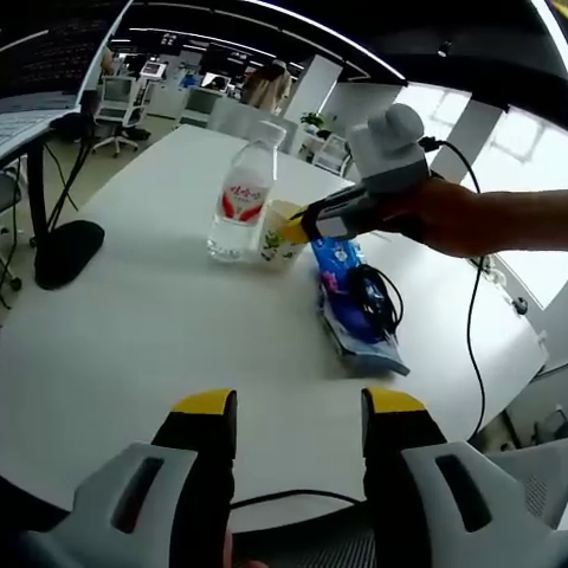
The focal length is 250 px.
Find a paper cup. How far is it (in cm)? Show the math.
Position in the image: (277, 251)
Endpoints: (282, 200), (282, 268)
Size in the image = 268 − 200 = 68 px
True size ≈ 9.2 cm
Distance = focal length × true size ÷ size in the image = 250 × 9.2 ÷ 68 = 33.8 cm
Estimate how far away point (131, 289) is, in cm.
21.0
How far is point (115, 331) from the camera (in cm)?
17.1
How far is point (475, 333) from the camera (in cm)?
52.5
